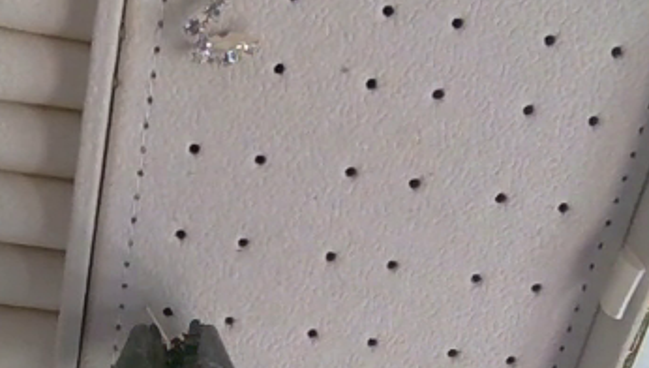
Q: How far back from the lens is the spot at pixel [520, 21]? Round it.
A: Close to 0.15 m.
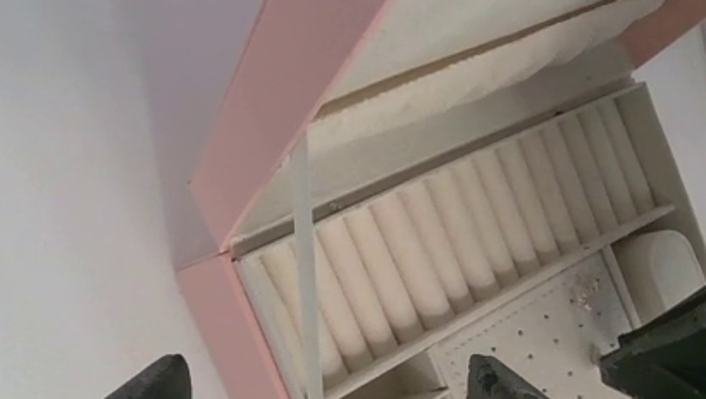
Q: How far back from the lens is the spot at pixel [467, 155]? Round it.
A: Close to 0.32 m.
